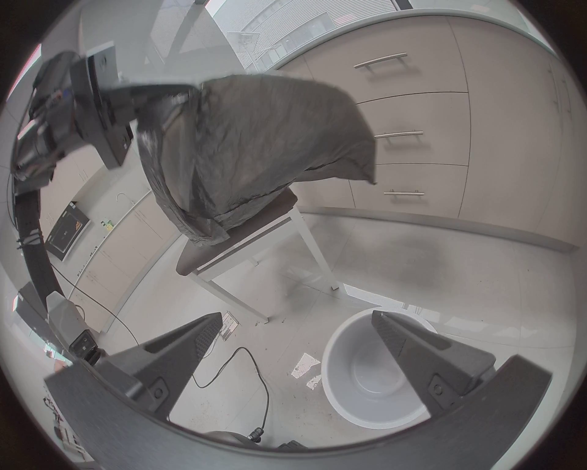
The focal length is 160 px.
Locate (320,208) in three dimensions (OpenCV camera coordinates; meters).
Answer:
(0.163, -0.163, 0.936)

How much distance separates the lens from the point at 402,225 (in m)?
0.68

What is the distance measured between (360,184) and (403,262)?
1.206 feet

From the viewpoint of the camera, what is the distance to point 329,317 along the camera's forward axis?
21.47 inches

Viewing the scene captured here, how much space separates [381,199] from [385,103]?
14.65 inches

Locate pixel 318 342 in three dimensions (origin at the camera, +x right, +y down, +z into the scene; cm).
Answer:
(8.6, 37.9, 49.3)

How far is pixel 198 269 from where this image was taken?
15.58 inches

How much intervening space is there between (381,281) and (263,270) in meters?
0.60

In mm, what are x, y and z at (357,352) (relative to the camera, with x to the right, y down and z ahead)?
(196, 357, 399)

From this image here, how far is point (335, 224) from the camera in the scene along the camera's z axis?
0.89 meters

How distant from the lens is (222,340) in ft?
2.12

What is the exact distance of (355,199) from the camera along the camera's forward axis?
0.70 metres

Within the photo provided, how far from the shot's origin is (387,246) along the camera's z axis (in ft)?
2.10

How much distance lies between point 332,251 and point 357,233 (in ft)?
0.51

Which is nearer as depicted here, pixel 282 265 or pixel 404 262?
pixel 404 262

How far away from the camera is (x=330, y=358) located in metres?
0.26

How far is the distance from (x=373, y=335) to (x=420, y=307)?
0.21 meters

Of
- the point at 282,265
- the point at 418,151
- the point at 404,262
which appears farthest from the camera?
the point at 282,265

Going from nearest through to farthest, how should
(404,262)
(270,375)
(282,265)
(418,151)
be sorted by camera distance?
(418,151) < (270,375) < (404,262) < (282,265)

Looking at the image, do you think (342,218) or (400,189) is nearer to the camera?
(400,189)

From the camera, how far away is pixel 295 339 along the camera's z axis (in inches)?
20.91

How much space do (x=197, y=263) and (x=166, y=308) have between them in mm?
1184
